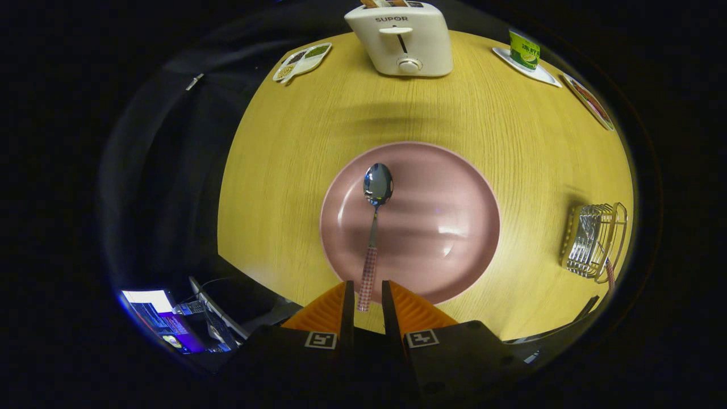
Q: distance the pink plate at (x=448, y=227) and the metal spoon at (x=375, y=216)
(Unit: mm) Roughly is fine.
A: 93
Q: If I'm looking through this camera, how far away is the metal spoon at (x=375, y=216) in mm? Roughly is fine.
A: 235
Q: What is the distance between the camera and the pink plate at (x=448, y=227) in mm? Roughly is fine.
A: 205
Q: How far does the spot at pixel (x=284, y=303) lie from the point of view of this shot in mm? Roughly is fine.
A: 1071
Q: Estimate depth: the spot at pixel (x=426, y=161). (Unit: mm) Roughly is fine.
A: 209
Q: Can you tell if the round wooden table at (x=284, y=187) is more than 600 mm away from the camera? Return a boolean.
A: false
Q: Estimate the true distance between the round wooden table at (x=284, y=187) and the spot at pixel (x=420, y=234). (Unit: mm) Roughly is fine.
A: 237
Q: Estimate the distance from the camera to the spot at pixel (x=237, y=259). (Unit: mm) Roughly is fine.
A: 354
